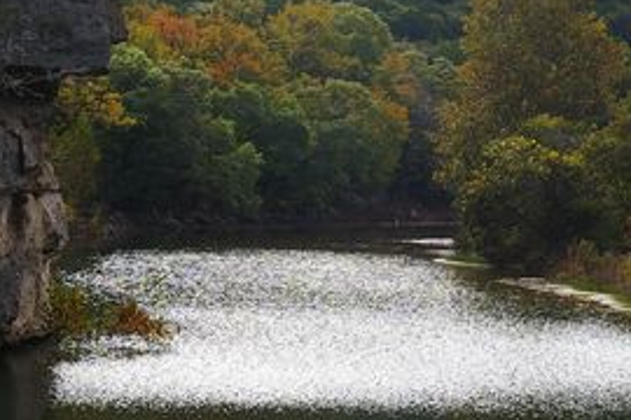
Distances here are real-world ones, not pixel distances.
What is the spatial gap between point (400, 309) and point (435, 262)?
808 inches

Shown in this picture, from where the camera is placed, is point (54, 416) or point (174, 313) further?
point (174, 313)

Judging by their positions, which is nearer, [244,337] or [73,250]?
[244,337]

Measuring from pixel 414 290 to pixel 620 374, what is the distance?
20.4 m

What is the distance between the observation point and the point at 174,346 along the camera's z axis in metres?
46.2

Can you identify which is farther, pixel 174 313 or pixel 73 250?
pixel 73 250

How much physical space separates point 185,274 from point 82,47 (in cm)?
2295

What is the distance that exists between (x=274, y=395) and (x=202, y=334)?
10.9 m

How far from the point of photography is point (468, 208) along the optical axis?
76125mm

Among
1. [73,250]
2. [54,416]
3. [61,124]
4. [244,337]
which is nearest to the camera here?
[54,416]

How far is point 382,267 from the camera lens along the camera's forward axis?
72490 millimetres

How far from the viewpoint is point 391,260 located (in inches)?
3030

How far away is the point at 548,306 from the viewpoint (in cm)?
5844

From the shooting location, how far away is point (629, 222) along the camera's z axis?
69.3 m

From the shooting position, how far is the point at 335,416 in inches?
1425

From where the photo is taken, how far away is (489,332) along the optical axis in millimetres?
50397

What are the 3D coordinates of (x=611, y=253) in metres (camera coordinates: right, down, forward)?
(13.06, 1.91, 68.94)

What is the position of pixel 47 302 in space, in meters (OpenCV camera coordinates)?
(-8.57, 2.96, 50.54)

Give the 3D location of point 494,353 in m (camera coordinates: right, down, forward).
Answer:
(5.25, 4.22, 45.87)

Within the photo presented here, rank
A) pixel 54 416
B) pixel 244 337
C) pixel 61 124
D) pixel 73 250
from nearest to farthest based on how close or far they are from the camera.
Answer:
pixel 54 416 → pixel 244 337 → pixel 61 124 → pixel 73 250

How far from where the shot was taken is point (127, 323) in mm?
49085

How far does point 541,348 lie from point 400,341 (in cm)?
432

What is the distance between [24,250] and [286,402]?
525 inches
